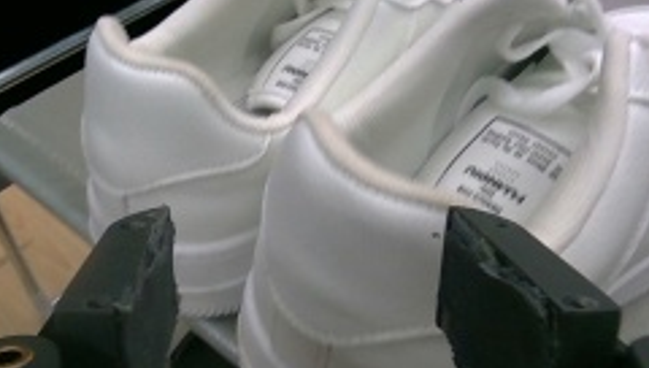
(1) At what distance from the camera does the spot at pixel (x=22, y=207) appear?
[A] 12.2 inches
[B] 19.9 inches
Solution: B
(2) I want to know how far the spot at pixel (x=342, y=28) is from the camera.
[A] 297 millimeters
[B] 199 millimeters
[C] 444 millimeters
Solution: B
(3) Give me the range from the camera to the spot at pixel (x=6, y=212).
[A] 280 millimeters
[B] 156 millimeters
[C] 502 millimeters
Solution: C
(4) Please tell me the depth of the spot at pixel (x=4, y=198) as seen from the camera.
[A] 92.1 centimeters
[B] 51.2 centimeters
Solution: B
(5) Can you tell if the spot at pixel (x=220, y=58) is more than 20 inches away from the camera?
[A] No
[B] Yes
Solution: A
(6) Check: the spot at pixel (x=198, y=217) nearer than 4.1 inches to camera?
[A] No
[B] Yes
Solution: A
